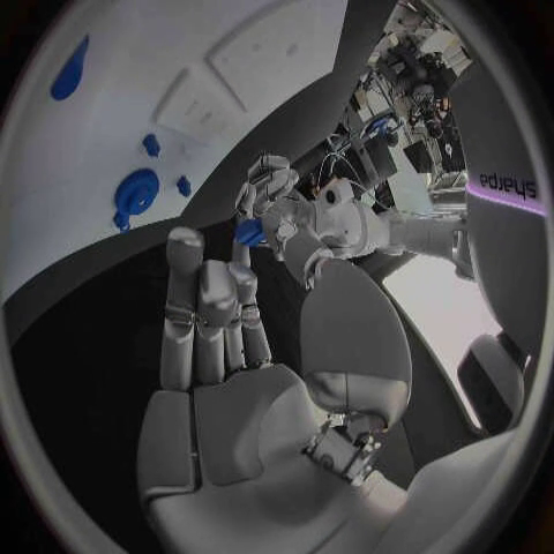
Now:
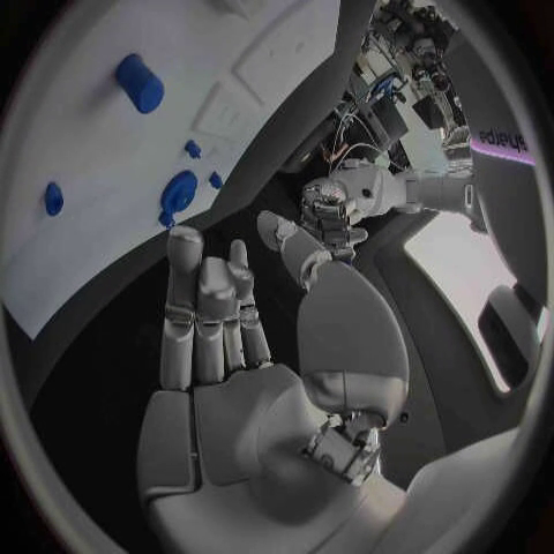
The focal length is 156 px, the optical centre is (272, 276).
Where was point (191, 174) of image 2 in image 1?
[152, 174]
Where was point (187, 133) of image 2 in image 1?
[147, 125]
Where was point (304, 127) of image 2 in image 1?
[293, 149]
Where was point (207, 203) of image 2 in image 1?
[174, 210]
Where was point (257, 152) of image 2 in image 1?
[238, 165]
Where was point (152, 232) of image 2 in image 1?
[106, 233]
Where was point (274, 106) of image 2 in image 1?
[258, 115]
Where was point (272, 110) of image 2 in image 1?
[257, 119]
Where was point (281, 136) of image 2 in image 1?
[266, 153]
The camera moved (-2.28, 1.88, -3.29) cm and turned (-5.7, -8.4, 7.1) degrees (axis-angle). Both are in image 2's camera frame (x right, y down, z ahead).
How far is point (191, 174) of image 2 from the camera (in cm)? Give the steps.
Match in image 1: (152, 174)
Lens distortion: too large to triangulate
Depth ≈ 18.1 cm
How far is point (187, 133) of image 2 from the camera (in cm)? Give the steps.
Match in image 1: (147, 125)
Lens distortion: too large to triangulate
Depth ≈ 12.9 cm
